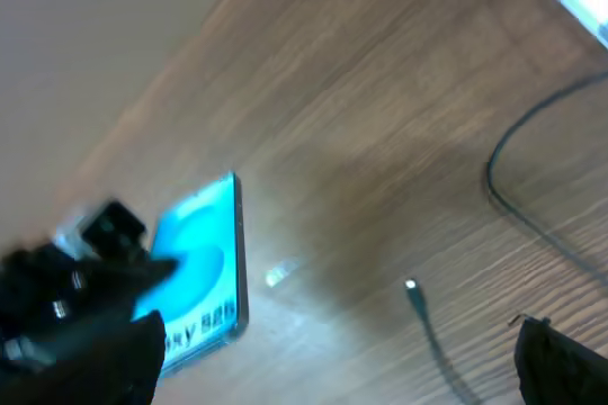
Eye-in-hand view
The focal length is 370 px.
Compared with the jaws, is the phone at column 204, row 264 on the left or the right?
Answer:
For the phone at column 204, row 264, it's left.
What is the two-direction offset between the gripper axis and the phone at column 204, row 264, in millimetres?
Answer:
You'd move 78 mm left and 47 mm down.
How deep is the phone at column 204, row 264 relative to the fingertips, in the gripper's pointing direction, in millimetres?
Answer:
101 mm in the pointing direction.
